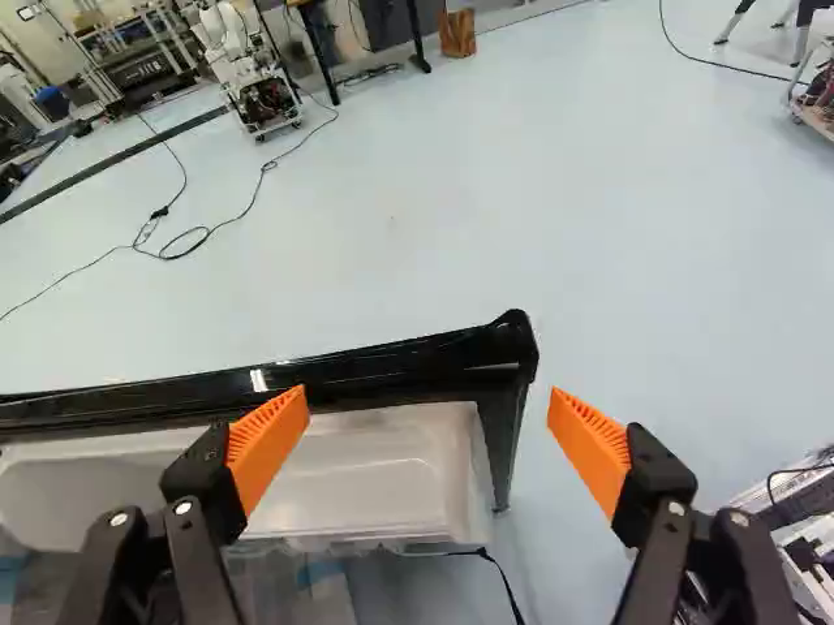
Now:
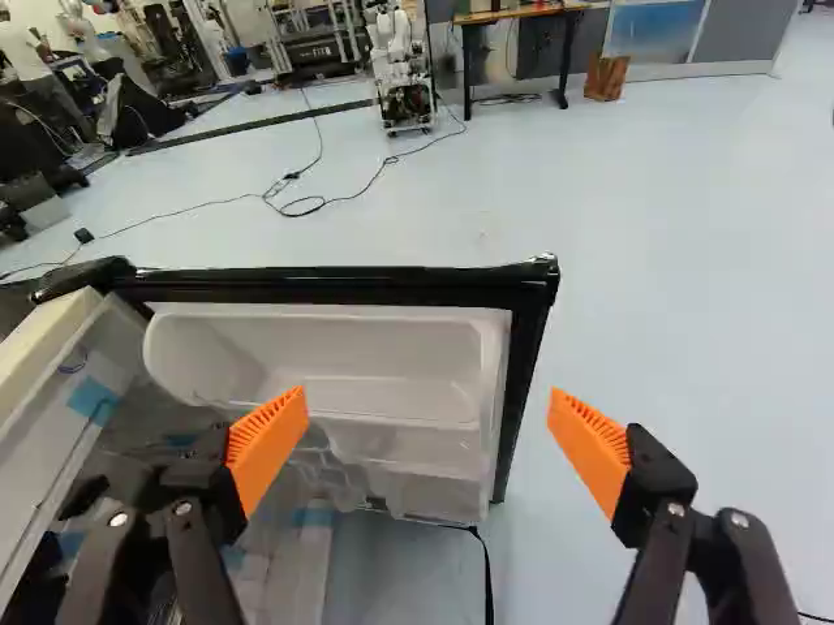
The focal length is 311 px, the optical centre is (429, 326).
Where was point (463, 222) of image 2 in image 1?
[368, 210]
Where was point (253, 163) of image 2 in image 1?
[108, 211]
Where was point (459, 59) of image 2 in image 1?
[306, 42]
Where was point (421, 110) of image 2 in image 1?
[283, 104]
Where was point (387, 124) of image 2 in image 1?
[252, 128]
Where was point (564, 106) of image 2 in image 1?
[428, 69]
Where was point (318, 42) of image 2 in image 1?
[142, 58]
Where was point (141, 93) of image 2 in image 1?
out of view
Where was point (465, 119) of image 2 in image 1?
[334, 104]
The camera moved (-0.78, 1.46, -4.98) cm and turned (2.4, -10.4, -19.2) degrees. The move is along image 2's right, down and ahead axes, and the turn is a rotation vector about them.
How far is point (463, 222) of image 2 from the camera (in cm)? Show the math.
Same point in image 1: (368, 210)
Lens distortion: small
Corrected for the turn = (368, 210) rotated by (-2.4, 10.4, 19.2) degrees = (463, 221)
Shift in y = 221 − 222 = -1 px, too small to triangulate
Depth ≈ 177.7 cm
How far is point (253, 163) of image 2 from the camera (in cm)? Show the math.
Same point in image 1: (108, 211)
Lens distortion: too large to triangulate
Depth ≈ 285.6 cm
